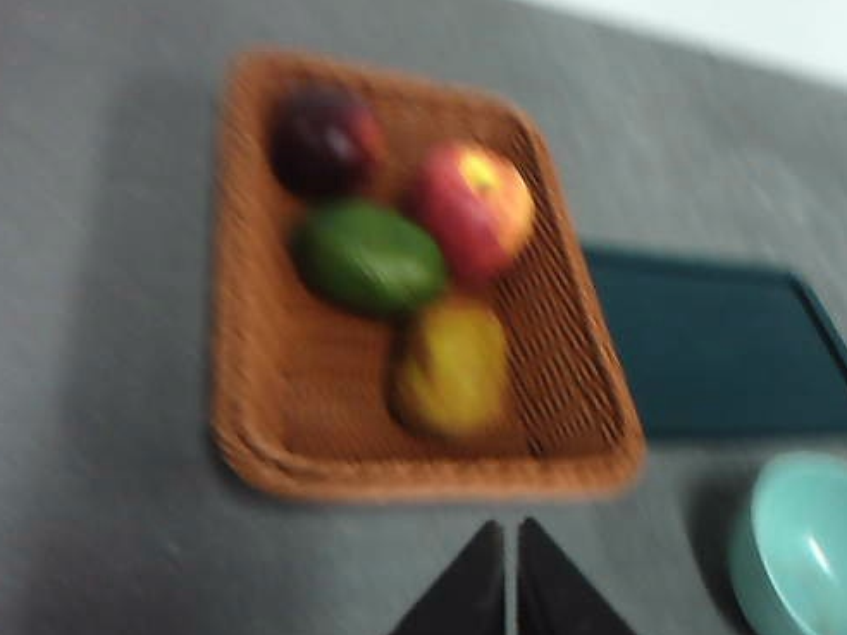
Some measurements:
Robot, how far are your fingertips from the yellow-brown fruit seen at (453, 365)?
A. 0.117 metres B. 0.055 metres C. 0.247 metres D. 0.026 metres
C. 0.247 metres
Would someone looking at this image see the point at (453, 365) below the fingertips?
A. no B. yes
A. no
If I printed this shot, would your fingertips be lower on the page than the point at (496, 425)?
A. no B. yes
B. yes
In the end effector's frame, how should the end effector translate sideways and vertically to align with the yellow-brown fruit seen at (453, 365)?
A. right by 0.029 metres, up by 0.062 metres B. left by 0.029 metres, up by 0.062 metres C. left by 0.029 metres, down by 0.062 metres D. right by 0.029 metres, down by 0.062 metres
C. left by 0.029 metres, down by 0.062 metres
